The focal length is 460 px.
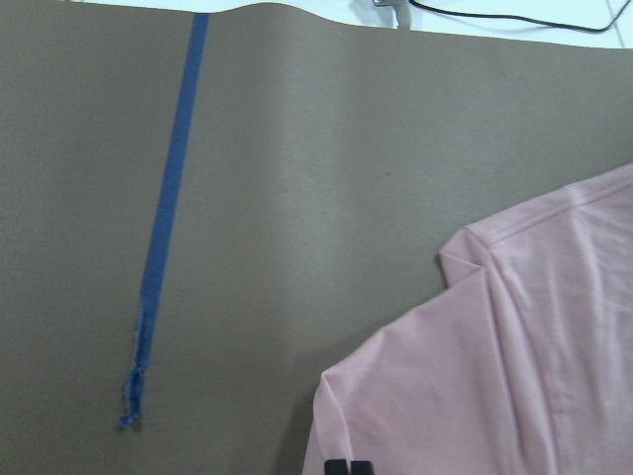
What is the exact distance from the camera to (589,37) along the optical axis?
0.49 metres

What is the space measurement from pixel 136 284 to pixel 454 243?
0.549 ft

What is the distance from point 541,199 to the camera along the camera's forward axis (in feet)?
0.89

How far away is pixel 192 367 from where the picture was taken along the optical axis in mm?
213

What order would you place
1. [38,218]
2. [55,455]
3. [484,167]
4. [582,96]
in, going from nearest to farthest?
[55,455] < [38,218] < [484,167] < [582,96]

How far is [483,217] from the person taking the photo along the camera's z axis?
0.862 feet

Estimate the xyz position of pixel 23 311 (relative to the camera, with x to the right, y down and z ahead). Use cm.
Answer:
(-13.9, 3.3, 21.6)

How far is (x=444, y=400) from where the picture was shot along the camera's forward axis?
219mm

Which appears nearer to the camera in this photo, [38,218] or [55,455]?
[55,455]

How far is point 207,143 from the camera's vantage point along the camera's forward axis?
0.865ft

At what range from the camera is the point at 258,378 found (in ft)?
0.70

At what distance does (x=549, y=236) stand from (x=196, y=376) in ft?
0.67

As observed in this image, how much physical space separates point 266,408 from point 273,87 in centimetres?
18.7

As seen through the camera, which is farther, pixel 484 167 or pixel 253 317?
pixel 484 167

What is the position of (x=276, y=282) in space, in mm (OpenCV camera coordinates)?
(-21, 22, 234)

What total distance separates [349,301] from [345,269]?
17mm

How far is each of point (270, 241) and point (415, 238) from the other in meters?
0.08

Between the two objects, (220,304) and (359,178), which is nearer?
(220,304)

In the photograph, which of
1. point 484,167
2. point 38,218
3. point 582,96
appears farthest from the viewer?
point 582,96

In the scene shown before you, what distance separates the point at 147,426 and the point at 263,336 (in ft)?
0.21

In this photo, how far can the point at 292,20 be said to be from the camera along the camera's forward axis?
1.015 ft

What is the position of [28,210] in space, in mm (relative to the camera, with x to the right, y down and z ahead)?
(-149, -15, 237)

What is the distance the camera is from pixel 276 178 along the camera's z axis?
0.26 metres
